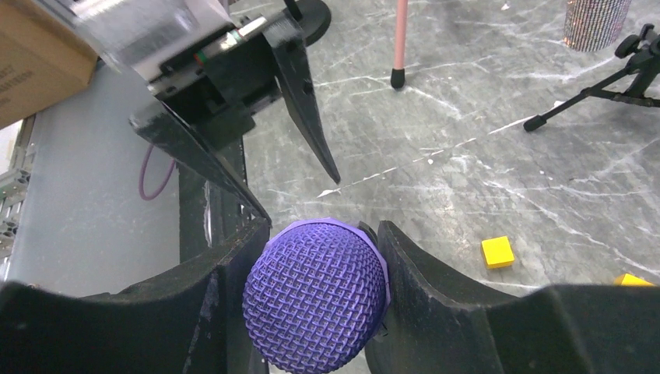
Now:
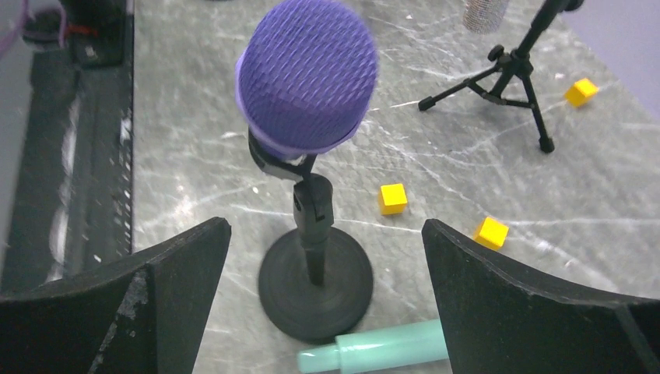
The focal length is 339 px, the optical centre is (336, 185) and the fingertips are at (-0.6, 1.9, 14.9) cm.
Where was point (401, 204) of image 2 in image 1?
[507, 261]
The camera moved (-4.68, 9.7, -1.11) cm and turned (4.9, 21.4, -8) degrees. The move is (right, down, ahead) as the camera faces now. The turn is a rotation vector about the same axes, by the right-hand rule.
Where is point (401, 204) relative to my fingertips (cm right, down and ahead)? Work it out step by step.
Match in image 1: (507, 261)
Lens distortion: small
With the camera's turn undone = (507, 261) rotated by (-4.9, -21.4, 8) degrees = (358, 296)
Disparity in y = 296 − 204 = 92 px
Pixels from centre = 296 − 185 = 111 px
Depth = (focal length × move down − pixels from centre × move ahead) / disparity = (339 × 9.7 − 111 × (-1.11)) / 92 = (3288.3 − (-123.21)) / 92 = 3411.51 / 92 = 37.1 cm
Right of the camera = (x − centre x) × depth / focal length = (401 − 336) × 37.1 / 339 = 7.1 cm
Down from the camera = (y − centre y) × depth / focal length = (204 − 185) × 37.1 / 339 = 2.1 cm
From the fingertips = (right, down, depth) − fingertips = (7.1, 2.1, 37.1) − (-0.6, 1.9, 14.9) = (7.7, 0.2, 22.2) cm
Between the fingers? no
